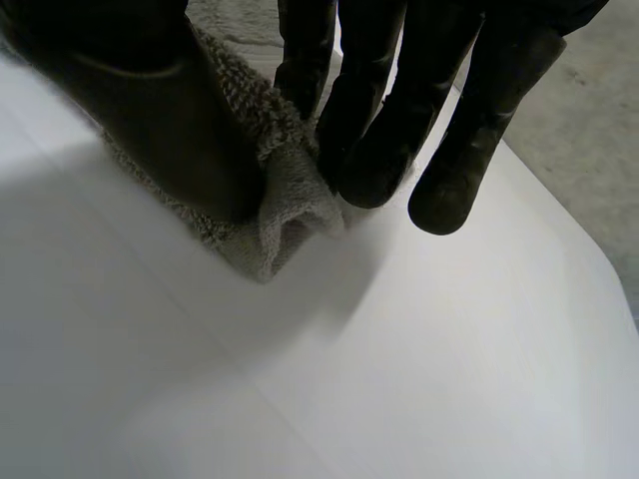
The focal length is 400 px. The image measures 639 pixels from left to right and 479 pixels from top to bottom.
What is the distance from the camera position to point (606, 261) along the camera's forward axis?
509 mm

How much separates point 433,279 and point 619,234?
1.552 feet

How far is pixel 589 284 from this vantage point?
39.1 cm

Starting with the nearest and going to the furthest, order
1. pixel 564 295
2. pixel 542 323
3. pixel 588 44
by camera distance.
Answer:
pixel 542 323
pixel 564 295
pixel 588 44

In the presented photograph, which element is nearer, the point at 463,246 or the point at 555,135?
the point at 463,246

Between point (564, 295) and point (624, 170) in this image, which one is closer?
point (564, 295)

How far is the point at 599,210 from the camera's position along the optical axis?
528 millimetres

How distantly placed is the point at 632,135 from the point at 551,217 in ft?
0.483

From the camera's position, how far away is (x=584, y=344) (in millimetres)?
292

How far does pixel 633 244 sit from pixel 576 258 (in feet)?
0.589

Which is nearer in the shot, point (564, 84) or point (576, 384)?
point (576, 384)

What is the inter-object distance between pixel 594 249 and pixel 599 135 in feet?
0.482

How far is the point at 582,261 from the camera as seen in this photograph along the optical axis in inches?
17.03

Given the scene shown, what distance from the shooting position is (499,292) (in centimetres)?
24.6

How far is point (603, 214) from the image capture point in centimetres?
52.8

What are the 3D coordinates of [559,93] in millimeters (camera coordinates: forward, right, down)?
(497, 311, -182)

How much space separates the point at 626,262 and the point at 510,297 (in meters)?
0.417

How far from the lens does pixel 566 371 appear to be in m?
0.249

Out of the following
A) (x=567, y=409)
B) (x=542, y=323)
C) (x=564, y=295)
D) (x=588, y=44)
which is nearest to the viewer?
(x=567, y=409)

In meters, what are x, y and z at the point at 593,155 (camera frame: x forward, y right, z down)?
(0.507, 0.361, -0.105)

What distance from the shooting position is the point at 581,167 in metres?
0.518

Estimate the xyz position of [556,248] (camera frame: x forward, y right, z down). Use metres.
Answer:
(0.397, 0.245, 0.013)

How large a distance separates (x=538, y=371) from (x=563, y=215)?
36.7 centimetres
